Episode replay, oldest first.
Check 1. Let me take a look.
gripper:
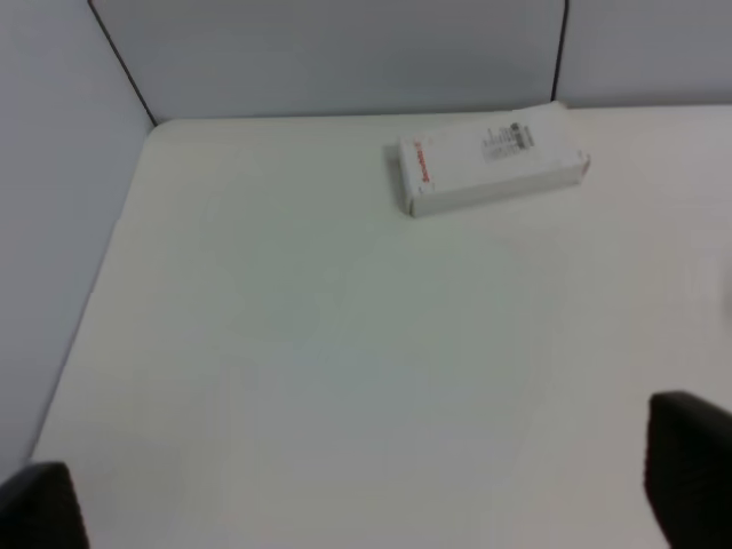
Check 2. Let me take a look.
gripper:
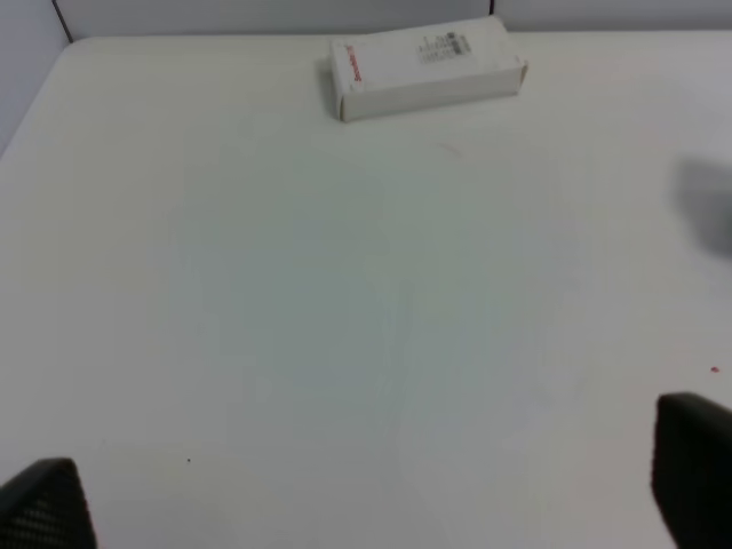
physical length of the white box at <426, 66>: 15.7 cm.
